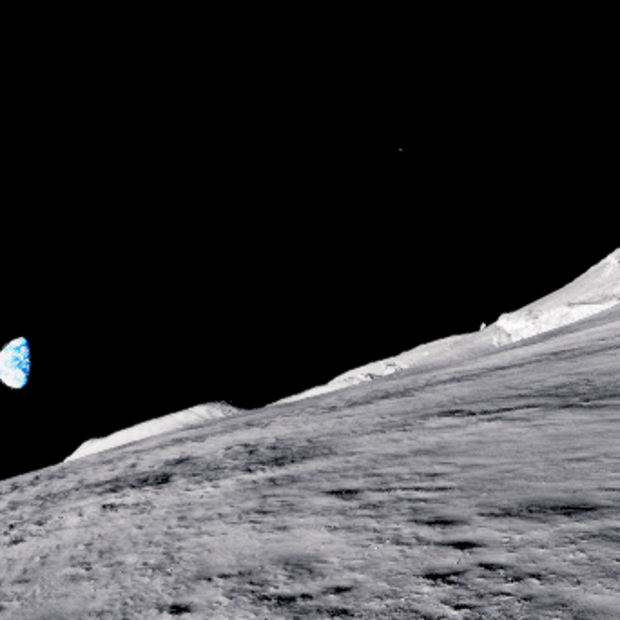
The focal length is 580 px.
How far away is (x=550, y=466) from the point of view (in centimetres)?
1228

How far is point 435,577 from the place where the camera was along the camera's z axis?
7.77 meters

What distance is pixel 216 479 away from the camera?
1932 cm

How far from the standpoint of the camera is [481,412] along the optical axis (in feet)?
70.4

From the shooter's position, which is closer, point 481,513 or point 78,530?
point 481,513

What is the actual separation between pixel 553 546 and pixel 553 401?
1323 centimetres

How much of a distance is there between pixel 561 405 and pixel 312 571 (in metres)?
13.2

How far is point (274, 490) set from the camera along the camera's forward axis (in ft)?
50.1

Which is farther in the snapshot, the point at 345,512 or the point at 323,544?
the point at 345,512

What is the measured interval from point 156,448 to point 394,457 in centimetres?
3107

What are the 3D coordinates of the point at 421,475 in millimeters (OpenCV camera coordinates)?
(2307, 3697, 13521)

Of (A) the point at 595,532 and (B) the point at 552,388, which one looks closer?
(A) the point at 595,532

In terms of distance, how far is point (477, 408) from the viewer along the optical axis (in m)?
22.5

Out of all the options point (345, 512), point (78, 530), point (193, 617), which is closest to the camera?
point (193, 617)

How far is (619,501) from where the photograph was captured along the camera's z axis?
954 centimetres

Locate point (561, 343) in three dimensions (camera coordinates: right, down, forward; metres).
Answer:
(16.65, 2.39, 43.90)

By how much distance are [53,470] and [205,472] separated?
125 feet

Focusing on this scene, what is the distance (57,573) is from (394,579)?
305 inches

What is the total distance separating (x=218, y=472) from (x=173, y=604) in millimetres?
12752

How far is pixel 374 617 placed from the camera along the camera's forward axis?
22.7 feet

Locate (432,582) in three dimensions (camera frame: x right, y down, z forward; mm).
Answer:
(1428, 3406, 7626)

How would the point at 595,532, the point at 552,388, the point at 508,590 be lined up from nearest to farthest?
the point at 508,590
the point at 595,532
the point at 552,388

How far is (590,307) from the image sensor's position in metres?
86.9
